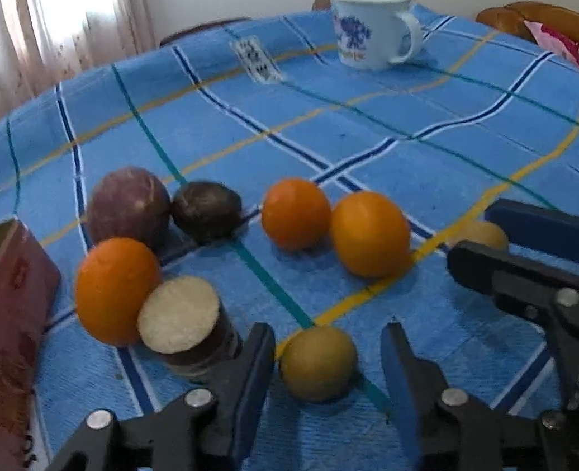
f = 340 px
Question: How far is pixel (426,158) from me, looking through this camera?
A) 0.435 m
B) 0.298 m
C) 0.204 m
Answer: C)

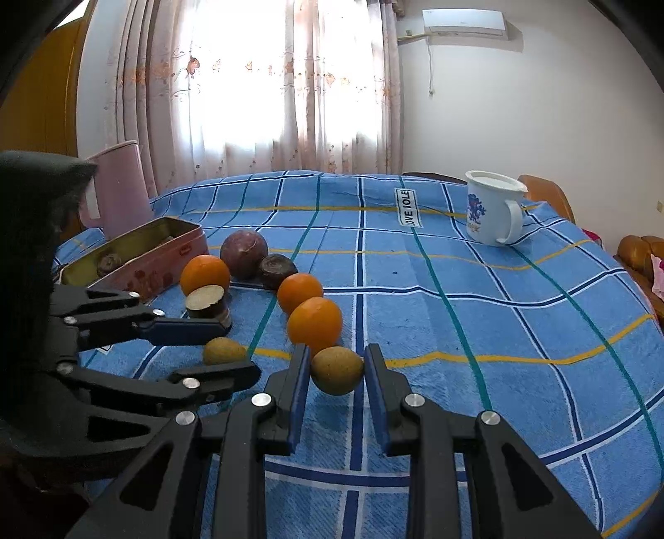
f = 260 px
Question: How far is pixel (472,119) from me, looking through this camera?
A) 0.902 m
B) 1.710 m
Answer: B)

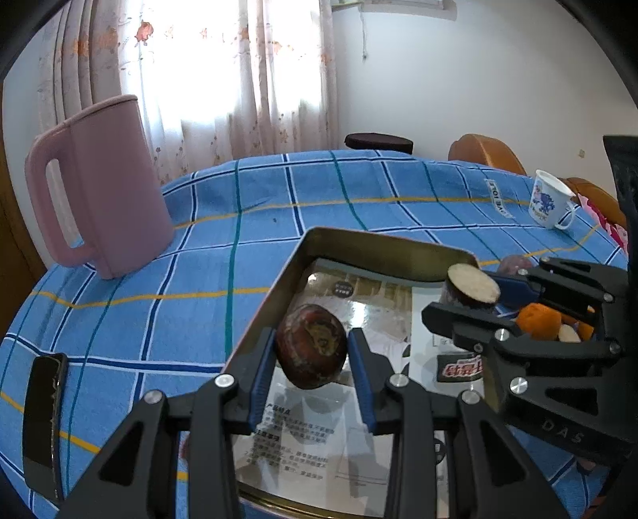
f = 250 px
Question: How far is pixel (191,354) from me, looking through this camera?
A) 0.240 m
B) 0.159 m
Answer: B)

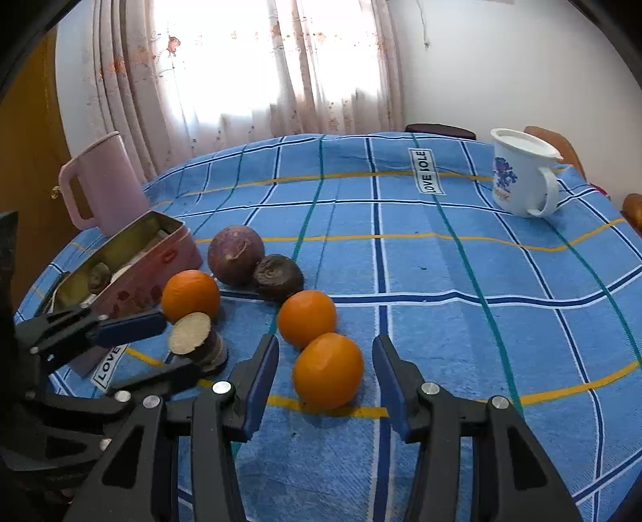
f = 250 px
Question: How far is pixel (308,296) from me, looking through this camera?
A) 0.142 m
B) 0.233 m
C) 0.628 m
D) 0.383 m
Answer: A)

